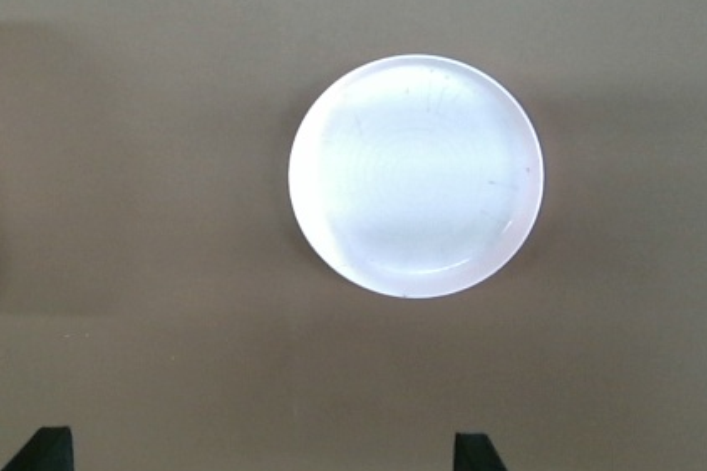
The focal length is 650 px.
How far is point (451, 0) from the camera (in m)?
0.45
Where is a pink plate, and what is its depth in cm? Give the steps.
Position in the image: (416, 175)
Opposite edges: (288, 176), (543, 176)
Size in pixels = 543 - 288 = 255 px
Real size ~ 18.5 cm
Depth = focal length * real size / size in pixels = 650 * 18.5 / 255 = 47.2 cm
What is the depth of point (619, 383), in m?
0.51
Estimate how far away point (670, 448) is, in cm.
52.2
